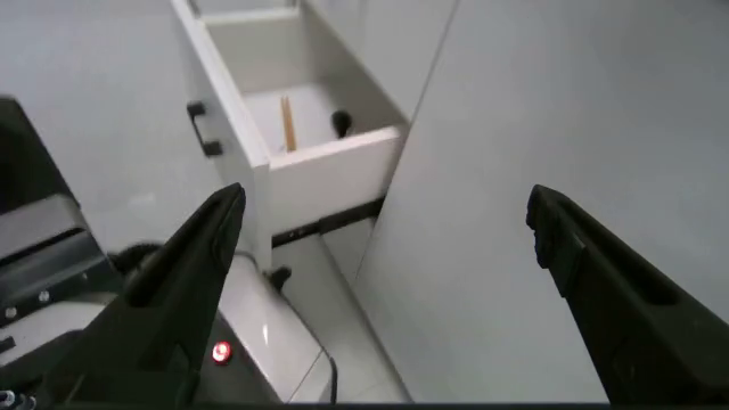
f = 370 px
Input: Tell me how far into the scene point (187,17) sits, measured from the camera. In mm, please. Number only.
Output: 486
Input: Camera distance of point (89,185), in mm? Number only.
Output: 946
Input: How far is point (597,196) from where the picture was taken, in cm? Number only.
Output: 24.7
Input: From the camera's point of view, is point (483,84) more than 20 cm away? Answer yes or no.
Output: yes
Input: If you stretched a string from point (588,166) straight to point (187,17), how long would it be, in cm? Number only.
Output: 50.5
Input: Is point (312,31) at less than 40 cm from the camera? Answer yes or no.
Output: no
